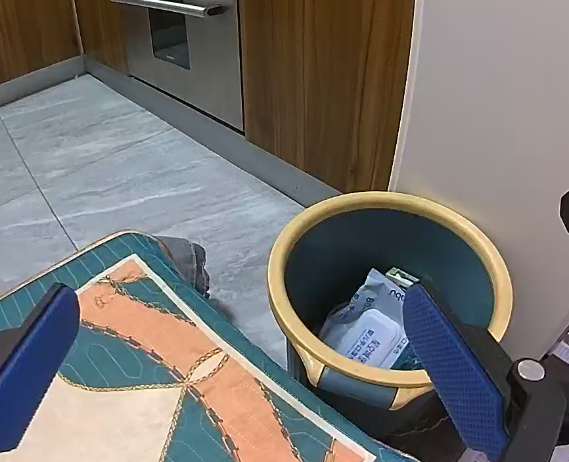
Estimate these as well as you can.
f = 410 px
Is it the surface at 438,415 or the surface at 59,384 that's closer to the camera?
the surface at 59,384

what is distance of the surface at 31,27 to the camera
122.5 centimetres

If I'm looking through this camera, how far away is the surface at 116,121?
118.8 centimetres

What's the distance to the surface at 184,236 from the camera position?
81.5 centimetres

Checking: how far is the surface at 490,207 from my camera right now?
43.3 centimetres

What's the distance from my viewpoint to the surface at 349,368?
32.1 centimetres

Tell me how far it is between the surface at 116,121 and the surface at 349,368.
114.7 centimetres

